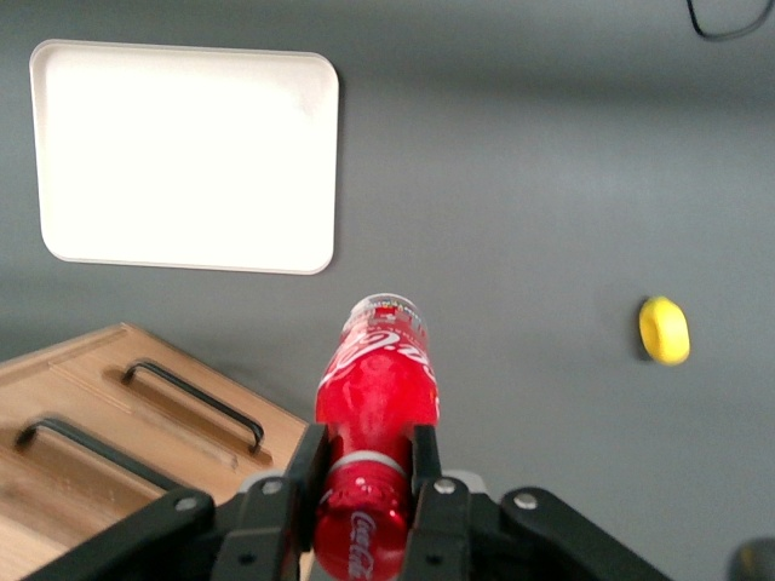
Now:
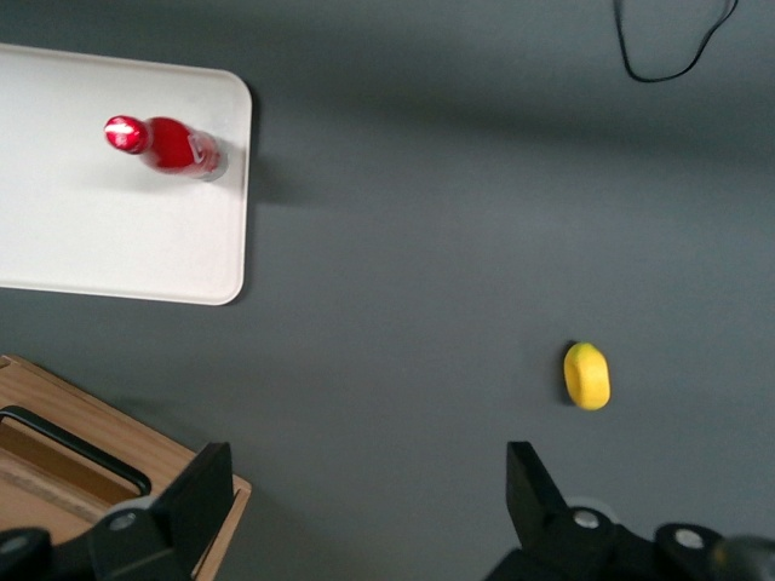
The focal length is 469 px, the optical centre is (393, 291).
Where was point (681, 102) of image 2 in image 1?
[752, 55]
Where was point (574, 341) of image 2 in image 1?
[649, 297]
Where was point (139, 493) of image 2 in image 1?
[254, 439]
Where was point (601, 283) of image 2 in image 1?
[674, 240]
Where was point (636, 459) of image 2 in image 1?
[715, 414]
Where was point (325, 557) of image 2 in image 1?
hidden
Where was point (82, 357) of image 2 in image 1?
[188, 326]
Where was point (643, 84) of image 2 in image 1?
[712, 41]
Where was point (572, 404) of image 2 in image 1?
[648, 360]
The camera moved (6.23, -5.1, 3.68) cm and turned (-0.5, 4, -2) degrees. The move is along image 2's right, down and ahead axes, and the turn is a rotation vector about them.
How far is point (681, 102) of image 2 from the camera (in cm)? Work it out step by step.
Same point in image 1: (752, 55)
Lens distortion: small
Without the rotation = (752, 55) rotated by (0.5, -4, 2) degrees = (712, 73)
Shift in x = 712 − 681 = 31 px
Pixels from centre = 712 − 393 = 319 px
Depth = (focal length × move right − pixels from centre × move ahead) ÷ shift = (469 × 6.23 − 319 × 3.68) ÷ 31 = (2921.87 − 1173.92) ÷ 31 = 1747.95 ÷ 31 = 56.4 cm
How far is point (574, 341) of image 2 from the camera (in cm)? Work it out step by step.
Same point in image 1: (649, 297)
Lens distortion: small
Without the rotation = (649, 297) rotated by (0.5, -4, 2) degrees = (608, 301)
Shift in y = 301 − 341 = -40 px
Pixels from centre = 301 − 291 = 10 px
Depth = (focal length × move down − pixels from centre × move ahead) ÷ shift = (469 × (-5.1) − 10 × 3.68) ÷ (-40) = (-2391.9 − 36.8) ÷ (-40) = -2428.7 ÷ (-40) = 60.7 cm
